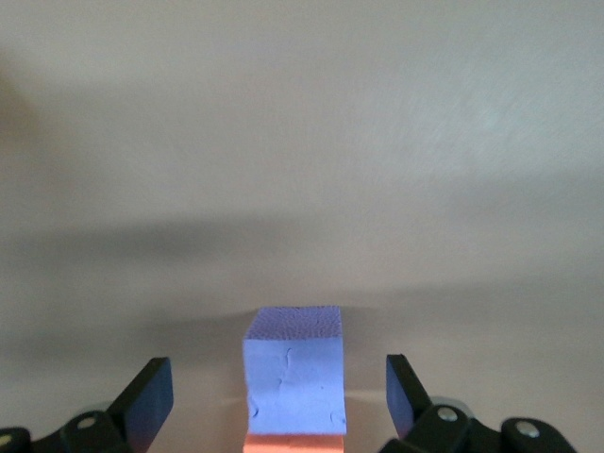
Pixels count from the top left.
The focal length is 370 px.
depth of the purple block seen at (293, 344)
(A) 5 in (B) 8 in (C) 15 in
B
